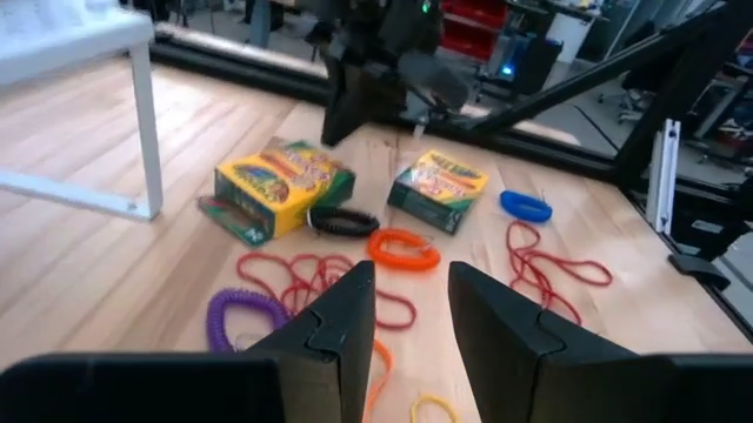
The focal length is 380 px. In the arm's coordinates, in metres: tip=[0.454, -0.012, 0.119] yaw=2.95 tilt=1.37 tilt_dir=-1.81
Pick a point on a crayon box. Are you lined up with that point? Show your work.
Crayon box: at (438, 188)
Spot straight below the gripper: below the picture
Error right in the picture ≈ 0.062 m
Error up in the picture ≈ 0.235 m
Picture right, in the arm's axes = (cos(yaw), sin(yaw)) = (cos(2.95), sin(2.95)) = (-0.982, 0.190)
Picture up, in the arm's axes = (-sin(yaw), cos(yaw)) = (-0.190, -0.982)
Move = error right × picture right + error up × picture up = 0.062 × (-0.982, 0.190) + 0.235 × (-0.190, -0.982) = (-0.106, -0.219) m
Goal = tip + move = (0.454, -0.012) + (-0.106, -0.219) = (0.348, -0.231) m
Distance to move = √((-0.106)² + (-0.219)²) = 0.243 m
Lined up (within 0.02 m)? 0.243 ≥ 0.02, so no
